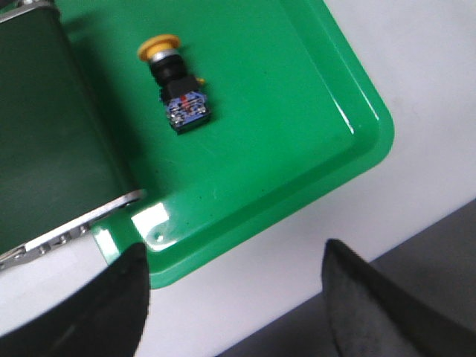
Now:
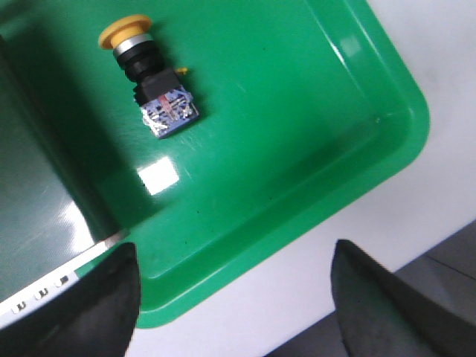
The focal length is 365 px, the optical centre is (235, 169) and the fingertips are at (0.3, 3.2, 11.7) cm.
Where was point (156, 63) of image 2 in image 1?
[181, 71]
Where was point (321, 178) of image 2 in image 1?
[306, 174]
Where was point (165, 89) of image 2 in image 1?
[186, 91]
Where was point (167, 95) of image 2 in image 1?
[187, 95]
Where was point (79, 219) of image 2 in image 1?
[107, 176]
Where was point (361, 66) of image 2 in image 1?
[342, 92]
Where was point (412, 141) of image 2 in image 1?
[380, 146]
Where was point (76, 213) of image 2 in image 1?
[105, 171]
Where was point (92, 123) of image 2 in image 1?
[123, 116]
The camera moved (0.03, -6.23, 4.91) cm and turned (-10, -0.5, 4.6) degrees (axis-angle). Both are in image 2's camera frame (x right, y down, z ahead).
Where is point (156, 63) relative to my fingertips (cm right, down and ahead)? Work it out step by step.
Match in image 1: (181, 71)
Lens distortion: small
Corrected for the turn = (181, 71) rotated by (10, 0.5, -4.6) degrees = (170, 4)
Shift in y = 4 - 63 = -59 px
Pixels from centre = 4 - 169 = -165 px
Depth = (focal length * move down - pixels from centre * move ahead) / shift = (365 * (-6.23) - (-165) * 4.91) / (-59) = (-2273.95 - (-810.15)) / (-59) = -1463.8 / (-59) = 24.8 cm
Right of the camera = (x - centre x) * depth / focal length = (156 - 235) * 24.8 / 365 = -5.4 cm
Down from the camera = (y - centre y) * depth / focal length = (63 - 169) * 24.8 / 365 = -7.2 cm
From the fingertips = (right, down, depth) - fingertips = (-5.4, -7.2, 24.8) - (0.3, 3.2, 11.7) = (-5.7, -10.4, 13.1) cm
Between the fingers? no
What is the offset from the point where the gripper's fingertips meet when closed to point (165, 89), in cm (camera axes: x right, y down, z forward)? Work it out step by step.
Match in image 1: (186, 91)
Lens distortion: small
Corrected for the turn = (186, 91) rotated by (10, 0.5, -4.6) degrees = (178, 26)
Shift in y = 26 - 89 = -63 px
Pixels from centre = 26 - 169 = -143 px
Depth = (focal length * move down - pixels from centre * move ahead) / shift = (365 * (-6.23) - (-143) * 4.91) / (-63) = (-2273.95 - (-702.13)) / (-63) = -1571.82 / (-63) = 24.9 cm
Right of the camera = (x - centre x) * depth / focal length = (165 - 235) * 24.9 / 365 = -4.8 cm
Down from the camera = (y - centre y) * depth / focal length = (89 - 169) * 24.9 / 365 = -5.5 cm
From the fingertips = (right, down, depth) - fingertips = (-4.8, -5.5, 24.9) - (0.3, 3.2, 11.7) = (-5.1, -8.7, 13.2) cm
Between the fingers? no
